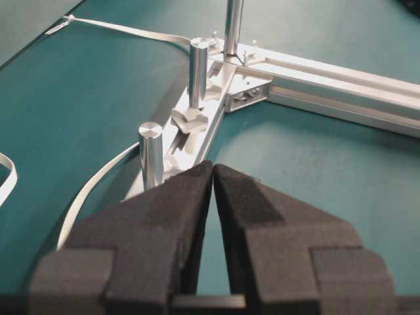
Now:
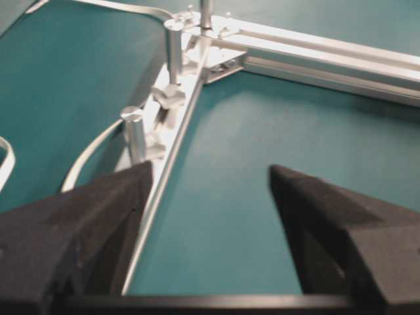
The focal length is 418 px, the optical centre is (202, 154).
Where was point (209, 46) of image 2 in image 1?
[233, 73]
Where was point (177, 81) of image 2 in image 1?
[199, 105]
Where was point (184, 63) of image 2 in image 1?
[207, 87]
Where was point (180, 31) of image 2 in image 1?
[206, 51]
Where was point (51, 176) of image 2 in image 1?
[55, 200]
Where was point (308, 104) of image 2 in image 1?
[336, 139]
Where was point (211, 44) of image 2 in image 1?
[235, 71]
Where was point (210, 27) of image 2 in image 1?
[235, 54]
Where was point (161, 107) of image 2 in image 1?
[180, 131]
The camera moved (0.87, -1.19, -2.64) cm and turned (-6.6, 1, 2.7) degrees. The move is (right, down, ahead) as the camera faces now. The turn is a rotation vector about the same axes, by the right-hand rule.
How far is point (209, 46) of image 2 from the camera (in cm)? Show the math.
In image 1: (233, 73)
Lens distortion: small
Without the rotation = (233, 73) rotated by (6.6, -1, -2.7) degrees = (221, 21)
Parallax in y = 21 - 46 = -25 px
Pixels from centre = 21 - 154 = -133 px
Depth = (focal length × move down - pixels from centre × move ahead) / parallax = (418 × (-1.19) - (-133) × (-2.64)) / (-25) = (-497.42 - 351.12) / (-25) = -848.54 / (-25) = 33.9 cm
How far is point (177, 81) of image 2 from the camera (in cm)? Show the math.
In image 1: (199, 105)
Lens distortion: small
Without the rotation = (199, 105) rotated by (6.6, -1, -2.7) degrees = (188, 56)
Parallax in y = 56 - 81 = -25 px
Pixels from centre = 56 - 154 = -98 px
Depth = (focal length × move down - pixels from centre × move ahead) / parallax = (418 × (-1.19) - (-98) × (-2.64)) / (-25) = (-497.42 - 258.72) / (-25) = -756.14 / (-25) = 30.2 cm
